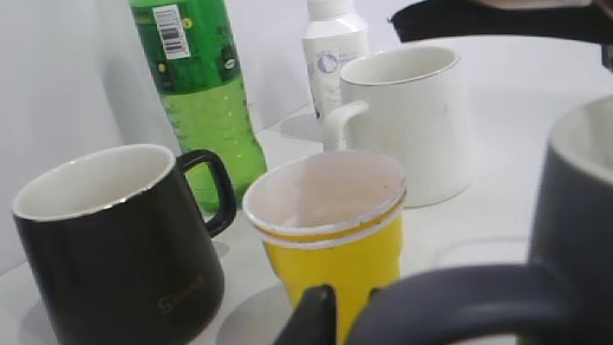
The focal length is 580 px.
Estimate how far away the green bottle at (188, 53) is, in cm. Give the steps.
Actual size ≈ 5.9 cm
Edge pixels: (149, 64), (234, 41)
Apparent size = √((234 − 149)² + (64 − 41)²) = 88 px
Distance from the camera = focal length × actual size / apparent size = 580 × 5.9 / 88 = 38.9 cm
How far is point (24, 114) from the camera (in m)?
0.41
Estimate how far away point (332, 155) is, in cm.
29.1
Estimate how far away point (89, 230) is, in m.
0.27
